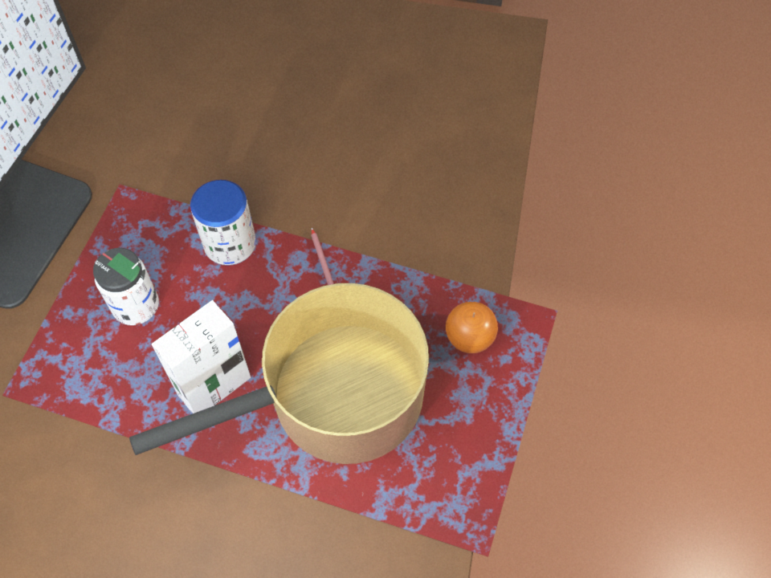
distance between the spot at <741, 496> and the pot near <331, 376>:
103 cm
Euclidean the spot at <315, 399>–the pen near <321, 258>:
21 cm
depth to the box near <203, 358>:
114 cm
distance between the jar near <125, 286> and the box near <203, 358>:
16 cm
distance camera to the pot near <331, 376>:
127 cm
